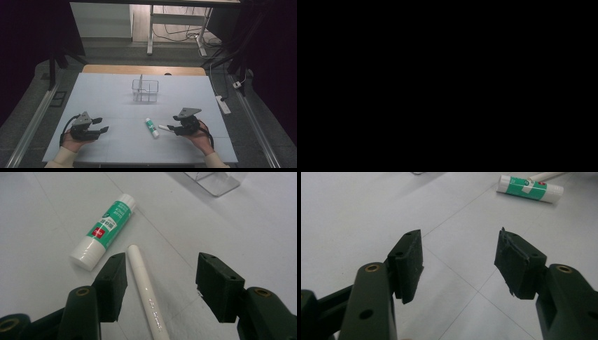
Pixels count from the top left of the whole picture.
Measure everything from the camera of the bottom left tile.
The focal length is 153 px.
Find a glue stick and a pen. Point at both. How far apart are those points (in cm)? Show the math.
Glue stick: pixel (105, 230), depth ≈ 15.5 cm
Pen: pixel (147, 290), depth ≈ 13.9 cm
Offset in the image plane ≈ 7.2 cm
Depth offset = 15.5 - 13.9 = 1.6 cm
Total distance = √(offset in the image plane² + depth offset²) = √(7.2² + 1.6²) = 7.4 cm
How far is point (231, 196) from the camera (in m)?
0.219
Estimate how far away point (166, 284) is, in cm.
15.4
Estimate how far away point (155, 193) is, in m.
0.219
